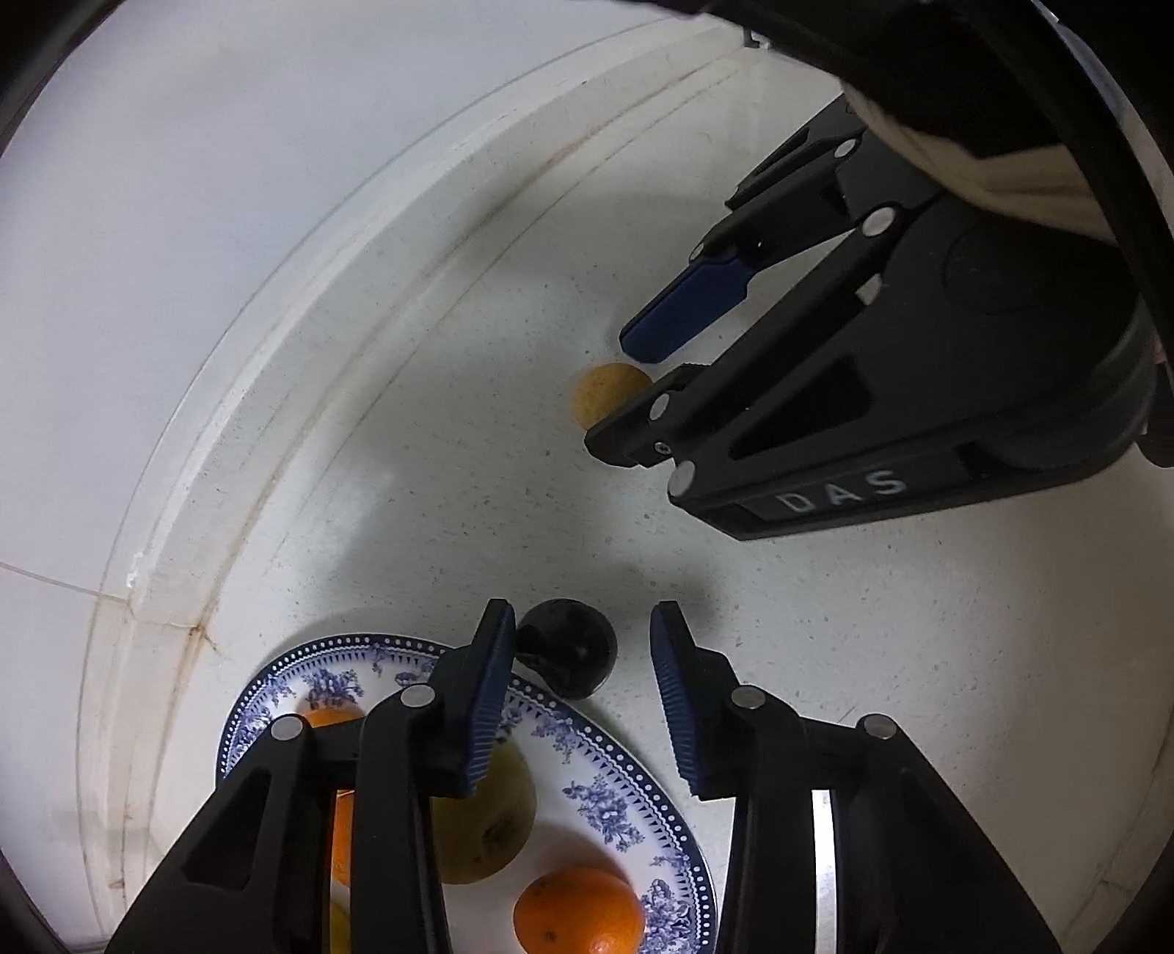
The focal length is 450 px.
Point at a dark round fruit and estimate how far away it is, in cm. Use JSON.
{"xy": [564, 637], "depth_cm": 12.2}
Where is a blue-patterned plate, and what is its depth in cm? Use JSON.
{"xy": [605, 813], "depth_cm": 11.5}
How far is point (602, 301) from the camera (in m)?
0.184
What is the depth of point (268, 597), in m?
0.167
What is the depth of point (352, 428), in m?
0.185
